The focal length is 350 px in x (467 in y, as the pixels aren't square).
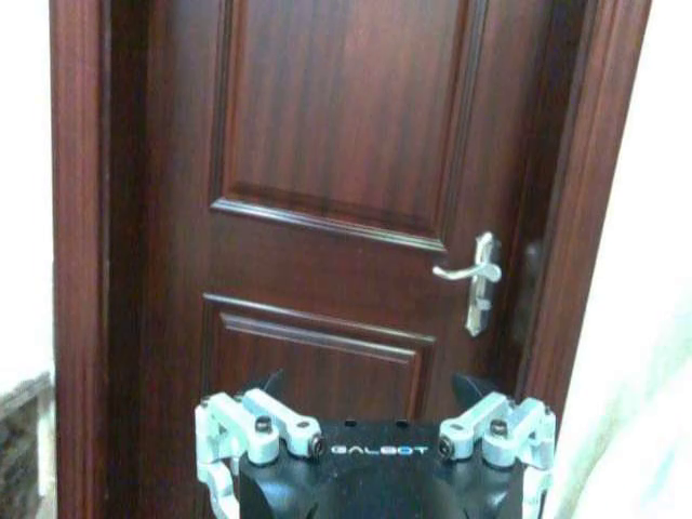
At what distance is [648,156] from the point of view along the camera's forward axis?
517 millimetres

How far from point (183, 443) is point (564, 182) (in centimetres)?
76.2

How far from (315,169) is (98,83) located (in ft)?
1.082

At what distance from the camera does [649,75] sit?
0.504m

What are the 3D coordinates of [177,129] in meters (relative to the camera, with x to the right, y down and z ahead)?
(-0.301, -0.178, 0.612)

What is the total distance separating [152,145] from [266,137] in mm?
198

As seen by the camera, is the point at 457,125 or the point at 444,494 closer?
the point at 444,494

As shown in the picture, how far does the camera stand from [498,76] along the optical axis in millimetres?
594

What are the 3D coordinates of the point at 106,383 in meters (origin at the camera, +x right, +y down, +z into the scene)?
(-0.404, 0.147, 0.581)

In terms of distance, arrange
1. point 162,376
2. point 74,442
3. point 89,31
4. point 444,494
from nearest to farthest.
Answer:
1. point 444,494
2. point 89,31
3. point 74,442
4. point 162,376

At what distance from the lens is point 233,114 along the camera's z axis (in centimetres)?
61.1

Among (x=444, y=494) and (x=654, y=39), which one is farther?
(x=654, y=39)

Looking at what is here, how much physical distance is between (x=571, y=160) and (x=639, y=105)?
11.6cm

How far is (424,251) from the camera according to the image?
63.3 centimetres

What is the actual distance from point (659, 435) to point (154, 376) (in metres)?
0.888

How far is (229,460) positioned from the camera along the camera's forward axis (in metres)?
0.146

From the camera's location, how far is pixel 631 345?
0.554 m

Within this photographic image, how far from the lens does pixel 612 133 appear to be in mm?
493

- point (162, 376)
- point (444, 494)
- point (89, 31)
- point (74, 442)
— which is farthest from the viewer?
point (162, 376)

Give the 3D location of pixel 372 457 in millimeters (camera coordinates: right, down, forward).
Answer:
(8, 51, 123)

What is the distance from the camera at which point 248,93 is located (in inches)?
23.84

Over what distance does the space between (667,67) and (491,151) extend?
0.243m
